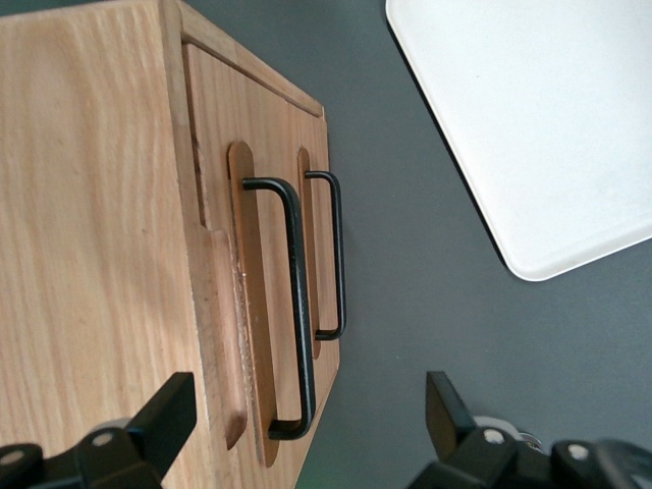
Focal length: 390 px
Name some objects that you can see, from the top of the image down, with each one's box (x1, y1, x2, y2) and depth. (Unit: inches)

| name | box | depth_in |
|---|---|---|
| white tray | [386, 0, 652, 281] | 17.0 |
| wooden cabinet | [0, 0, 339, 488] | 7.4 |

